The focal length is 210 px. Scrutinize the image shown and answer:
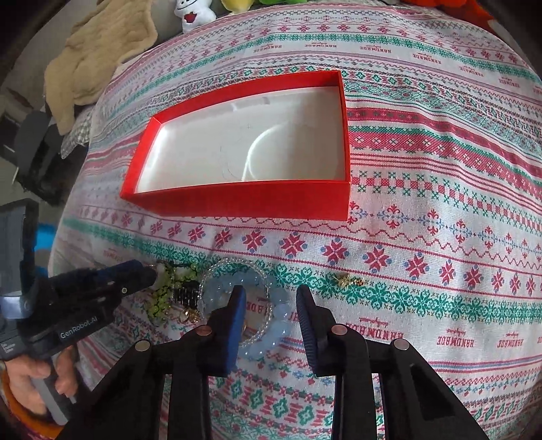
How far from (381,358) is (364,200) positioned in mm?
106

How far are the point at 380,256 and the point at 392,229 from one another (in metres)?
0.020

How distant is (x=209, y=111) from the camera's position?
15.2 cm

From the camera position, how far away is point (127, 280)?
0.448 ft

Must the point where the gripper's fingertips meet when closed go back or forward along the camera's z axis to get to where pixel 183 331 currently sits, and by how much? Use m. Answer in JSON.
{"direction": "forward", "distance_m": 0.025}

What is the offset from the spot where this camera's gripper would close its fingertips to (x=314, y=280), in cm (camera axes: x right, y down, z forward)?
(2.7, -0.9, 0.6)

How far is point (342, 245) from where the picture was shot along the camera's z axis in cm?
13.2

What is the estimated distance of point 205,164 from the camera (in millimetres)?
144

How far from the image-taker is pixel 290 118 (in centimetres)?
12.8

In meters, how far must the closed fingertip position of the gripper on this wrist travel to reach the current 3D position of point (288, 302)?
0.013

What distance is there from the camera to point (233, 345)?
0.258ft

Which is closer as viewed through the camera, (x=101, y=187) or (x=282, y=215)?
(x=282, y=215)

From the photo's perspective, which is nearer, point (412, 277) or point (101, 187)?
point (412, 277)

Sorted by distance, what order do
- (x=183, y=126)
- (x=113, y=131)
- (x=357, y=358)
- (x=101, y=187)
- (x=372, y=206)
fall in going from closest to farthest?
(x=357, y=358), (x=372, y=206), (x=183, y=126), (x=101, y=187), (x=113, y=131)

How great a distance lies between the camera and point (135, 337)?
0.164m

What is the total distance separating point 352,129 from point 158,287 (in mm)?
225

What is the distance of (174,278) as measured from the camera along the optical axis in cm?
16.7

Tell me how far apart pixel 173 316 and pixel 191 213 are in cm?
9.2

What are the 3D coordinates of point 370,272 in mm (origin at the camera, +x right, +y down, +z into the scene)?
(63, 22, 123)

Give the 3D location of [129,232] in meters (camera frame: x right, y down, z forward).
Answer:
(-0.164, -0.006, 0.201)

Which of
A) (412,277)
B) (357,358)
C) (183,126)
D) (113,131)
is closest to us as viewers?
(357,358)

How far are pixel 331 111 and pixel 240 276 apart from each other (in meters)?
0.132

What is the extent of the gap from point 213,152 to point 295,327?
138 mm

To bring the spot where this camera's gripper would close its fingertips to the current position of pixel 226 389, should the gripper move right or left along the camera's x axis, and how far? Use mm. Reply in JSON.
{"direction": "left", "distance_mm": 36}

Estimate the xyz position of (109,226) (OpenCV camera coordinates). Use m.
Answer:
(-0.210, -0.015, 0.209)

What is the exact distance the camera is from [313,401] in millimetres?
105

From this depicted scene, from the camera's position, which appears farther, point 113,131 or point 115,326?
point 113,131
